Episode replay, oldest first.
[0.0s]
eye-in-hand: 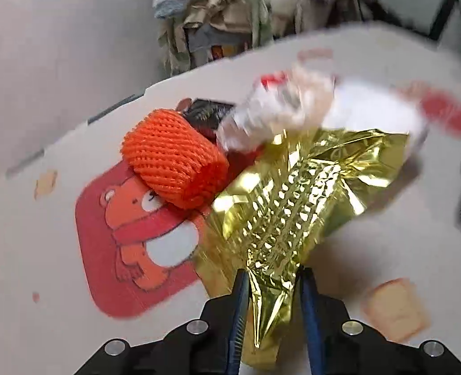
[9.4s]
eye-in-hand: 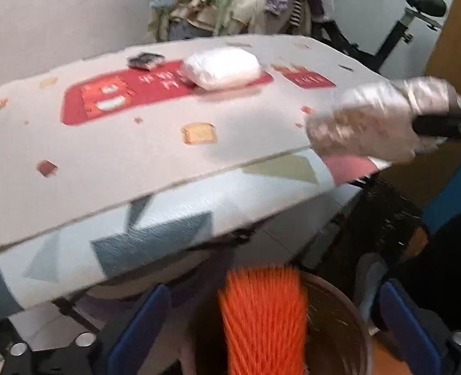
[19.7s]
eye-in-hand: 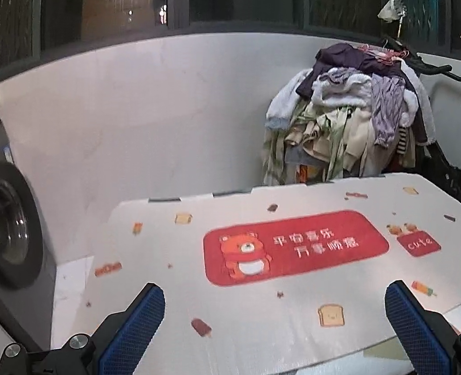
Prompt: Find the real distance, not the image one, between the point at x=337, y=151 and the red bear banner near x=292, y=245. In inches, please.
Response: Approximately 23.1 inches.

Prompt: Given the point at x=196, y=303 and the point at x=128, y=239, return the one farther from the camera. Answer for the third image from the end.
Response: The point at x=128, y=239.

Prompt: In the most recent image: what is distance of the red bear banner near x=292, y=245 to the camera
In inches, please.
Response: Approximately 21.1 inches.

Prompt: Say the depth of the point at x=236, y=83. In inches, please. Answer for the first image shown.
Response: Approximately 14.8 inches.

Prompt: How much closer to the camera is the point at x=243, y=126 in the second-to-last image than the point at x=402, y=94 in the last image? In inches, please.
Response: 21.0 inches.

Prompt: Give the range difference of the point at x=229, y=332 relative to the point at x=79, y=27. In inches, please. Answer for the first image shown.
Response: Approximately -25.9 inches.

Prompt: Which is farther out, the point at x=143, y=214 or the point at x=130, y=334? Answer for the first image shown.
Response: The point at x=143, y=214.

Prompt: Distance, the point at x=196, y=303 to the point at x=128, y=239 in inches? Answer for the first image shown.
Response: Approximately 3.5 inches.

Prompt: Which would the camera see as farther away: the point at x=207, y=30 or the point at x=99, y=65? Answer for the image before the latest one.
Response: The point at x=207, y=30.

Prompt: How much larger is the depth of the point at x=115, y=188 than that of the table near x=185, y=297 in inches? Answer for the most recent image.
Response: Approximately 32.4 inches.

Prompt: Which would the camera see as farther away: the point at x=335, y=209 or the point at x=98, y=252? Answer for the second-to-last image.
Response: The point at x=335, y=209.

